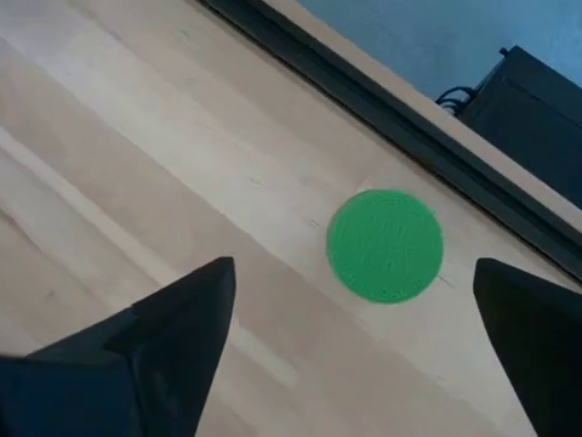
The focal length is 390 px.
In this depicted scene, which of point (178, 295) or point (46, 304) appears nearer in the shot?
point (178, 295)

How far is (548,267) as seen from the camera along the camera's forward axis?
227mm

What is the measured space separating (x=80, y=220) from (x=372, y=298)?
20.8cm

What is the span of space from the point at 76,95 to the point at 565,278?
1.094 ft

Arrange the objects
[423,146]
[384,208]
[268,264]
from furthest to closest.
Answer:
1. [268,264]
2. [423,146]
3. [384,208]

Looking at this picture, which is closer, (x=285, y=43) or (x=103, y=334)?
(x=103, y=334)

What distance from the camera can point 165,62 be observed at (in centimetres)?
26.4

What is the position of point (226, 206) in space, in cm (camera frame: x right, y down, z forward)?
(-4.1, -0.7, 25.5)

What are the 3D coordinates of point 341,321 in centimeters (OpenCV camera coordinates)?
(3.1, 6.3, 24.2)

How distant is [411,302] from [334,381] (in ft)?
0.224

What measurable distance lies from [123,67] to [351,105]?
0.154 m

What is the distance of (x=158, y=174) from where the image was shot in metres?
0.262

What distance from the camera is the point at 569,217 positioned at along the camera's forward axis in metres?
0.211

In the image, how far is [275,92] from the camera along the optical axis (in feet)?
0.830

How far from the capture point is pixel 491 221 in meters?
0.232

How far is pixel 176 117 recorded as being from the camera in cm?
26.1

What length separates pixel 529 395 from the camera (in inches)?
3.24

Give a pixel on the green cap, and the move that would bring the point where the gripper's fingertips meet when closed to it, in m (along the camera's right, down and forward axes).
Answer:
[386, 244], offset (0.019, -0.008, 0.041)
